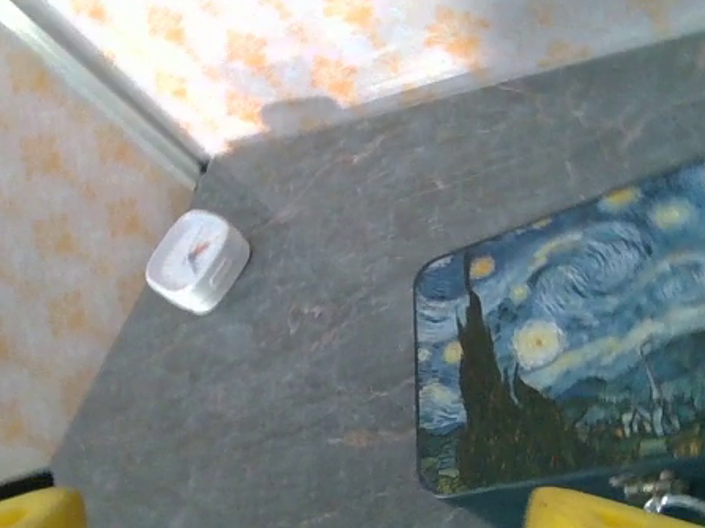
**How long would a straight line from the surface at column 470, row 8 to the surface at column 406, row 308 be?**
about 252mm

**How long would a straight line from the surface at column 149, row 306 to the surface at column 22, row 390 be?**
about 177mm

**How long would a straight line from the surface at column 609, row 308 to the surface at column 114, row 356 be?**
about 536mm

**What's the camera depth reading for the surface at column 319, row 374?**
about 447mm

**ok so the surface at column 609, row 308 and the surface at column 149, row 306, which one is further away from the camera in this shot**
the surface at column 149, row 306

